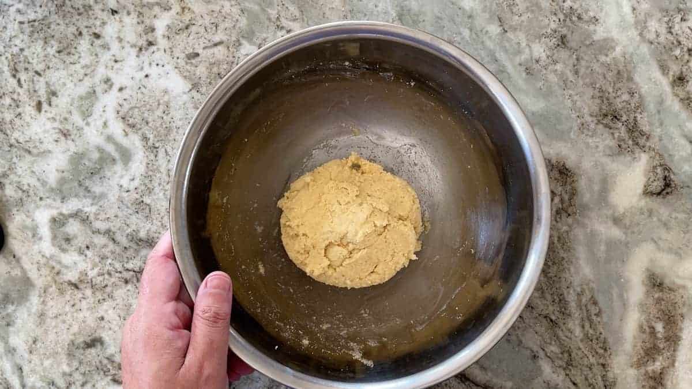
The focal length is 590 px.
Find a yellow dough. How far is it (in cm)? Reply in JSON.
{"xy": [350, 223], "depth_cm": 41.8}
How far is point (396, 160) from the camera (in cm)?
44.9
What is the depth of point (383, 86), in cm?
42.0
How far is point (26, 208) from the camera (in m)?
0.464
